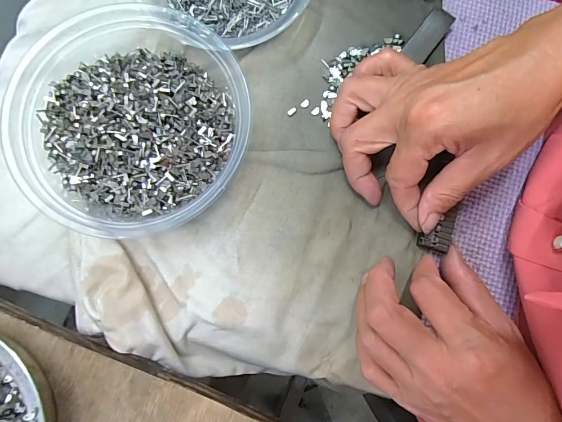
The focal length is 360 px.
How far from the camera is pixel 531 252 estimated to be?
22.0 cm

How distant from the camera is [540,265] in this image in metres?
0.22

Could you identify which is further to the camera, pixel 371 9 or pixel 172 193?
pixel 371 9

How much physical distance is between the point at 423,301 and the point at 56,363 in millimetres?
208

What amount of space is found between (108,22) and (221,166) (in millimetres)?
107

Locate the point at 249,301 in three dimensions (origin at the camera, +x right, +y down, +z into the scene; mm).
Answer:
(-20, 59, 237)

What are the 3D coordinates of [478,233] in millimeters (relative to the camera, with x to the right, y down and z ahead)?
(137, 16, 245)

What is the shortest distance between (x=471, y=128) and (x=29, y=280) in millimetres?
289

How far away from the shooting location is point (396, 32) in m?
0.26

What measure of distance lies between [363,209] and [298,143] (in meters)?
0.06

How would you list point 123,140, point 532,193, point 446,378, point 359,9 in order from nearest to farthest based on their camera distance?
point 446,378, point 123,140, point 532,193, point 359,9

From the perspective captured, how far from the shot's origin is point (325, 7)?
10.24 inches

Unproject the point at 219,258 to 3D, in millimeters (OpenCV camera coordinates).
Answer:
(-41, 31, 240)

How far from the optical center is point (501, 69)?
175 mm

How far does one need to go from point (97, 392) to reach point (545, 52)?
0.30 meters

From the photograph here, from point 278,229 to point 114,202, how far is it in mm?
102

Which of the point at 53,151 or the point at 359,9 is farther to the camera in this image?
the point at 359,9

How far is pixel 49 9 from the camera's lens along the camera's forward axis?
10.83 inches

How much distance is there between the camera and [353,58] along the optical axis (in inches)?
10.03

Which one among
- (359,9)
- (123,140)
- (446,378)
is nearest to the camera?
(446,378)

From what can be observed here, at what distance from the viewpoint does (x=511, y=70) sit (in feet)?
0.57

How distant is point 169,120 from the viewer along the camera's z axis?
213 mm

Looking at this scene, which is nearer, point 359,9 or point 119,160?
point 119,160
